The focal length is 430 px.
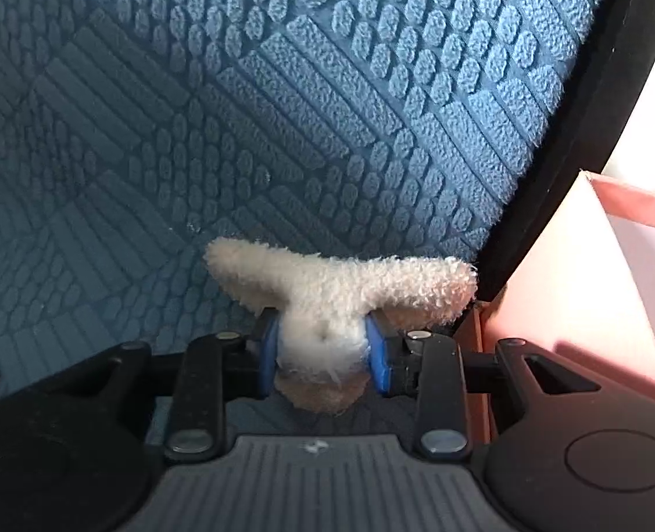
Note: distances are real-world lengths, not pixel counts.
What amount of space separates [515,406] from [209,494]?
0.054 metres

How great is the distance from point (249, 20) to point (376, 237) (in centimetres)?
11.9

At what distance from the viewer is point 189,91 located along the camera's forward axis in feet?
0.590

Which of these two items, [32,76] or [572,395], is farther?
[32,76]

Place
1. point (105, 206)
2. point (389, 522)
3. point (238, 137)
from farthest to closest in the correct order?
point (105, 206), point (238, 137), point (389, 522)

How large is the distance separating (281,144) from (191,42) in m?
0.063

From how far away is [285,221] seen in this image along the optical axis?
0.219 m

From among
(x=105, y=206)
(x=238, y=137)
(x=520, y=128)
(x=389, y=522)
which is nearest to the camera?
(x=389, y=522)

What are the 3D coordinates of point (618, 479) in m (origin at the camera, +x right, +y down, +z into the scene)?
(0.041, 0.032, 0.045)

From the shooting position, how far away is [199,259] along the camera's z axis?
9.40 inches

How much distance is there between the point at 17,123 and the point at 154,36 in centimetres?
11.3

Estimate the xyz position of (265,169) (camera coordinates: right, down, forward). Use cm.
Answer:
(-3.0, -4.7, 20.2)

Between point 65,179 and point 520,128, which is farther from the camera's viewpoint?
point 65,179

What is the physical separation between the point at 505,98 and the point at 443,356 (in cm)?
11.7

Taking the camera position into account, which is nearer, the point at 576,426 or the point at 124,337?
the point at 576,426

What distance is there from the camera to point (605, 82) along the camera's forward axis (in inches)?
5.23

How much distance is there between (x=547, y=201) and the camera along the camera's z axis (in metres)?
0.174

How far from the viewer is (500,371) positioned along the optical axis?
0.280 feet

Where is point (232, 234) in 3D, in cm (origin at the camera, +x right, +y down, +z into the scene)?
(-5.3, -1.7, 23.2)

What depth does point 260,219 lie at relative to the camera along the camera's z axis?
0.222m

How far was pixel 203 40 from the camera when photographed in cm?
16.2

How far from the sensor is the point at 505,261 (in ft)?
0.657

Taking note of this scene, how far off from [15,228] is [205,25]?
0.605 feet
